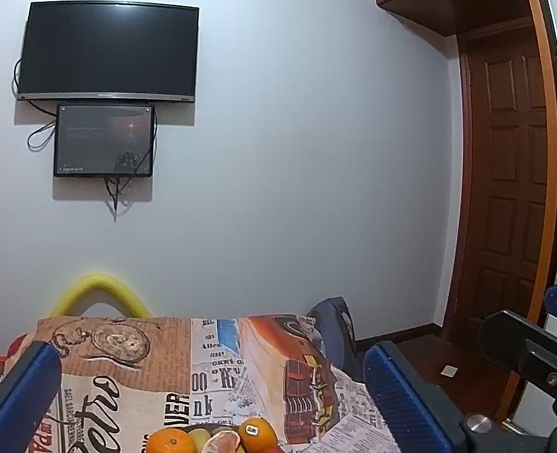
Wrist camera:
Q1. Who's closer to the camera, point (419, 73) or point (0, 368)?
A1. point (0, 368)

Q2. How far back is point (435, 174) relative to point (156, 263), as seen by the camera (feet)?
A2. 2.3 feet

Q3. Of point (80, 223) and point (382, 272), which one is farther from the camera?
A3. point (382, 272)

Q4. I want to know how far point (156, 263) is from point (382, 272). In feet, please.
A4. 4.2 feet

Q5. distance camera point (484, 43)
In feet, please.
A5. 6.2 feet

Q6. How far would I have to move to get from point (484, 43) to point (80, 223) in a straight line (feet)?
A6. 8.2 feet

